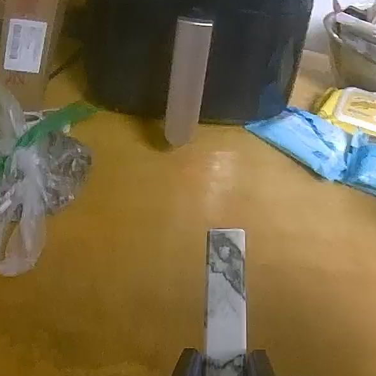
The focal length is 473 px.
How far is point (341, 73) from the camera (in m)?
0.59
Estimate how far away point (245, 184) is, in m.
0.48
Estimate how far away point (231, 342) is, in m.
0.14
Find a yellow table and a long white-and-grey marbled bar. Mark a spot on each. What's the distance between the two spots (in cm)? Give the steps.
Yellow table: pixel (116, 312), depth ≈ 35.7 cm
Long white-and-grey marbled bar: pixel (226, 288), depth ≈ 15.3 cm
Offset in the image plane ≈ 9.1 cm
Depth offset = 35.7 - 15.3 = 20.4 cm
Straight-line distance = sqrt(offset in the image plane^2 + depth offset^2) = sqrt(9.1^2 + 20.4^2) = 22.3 cm
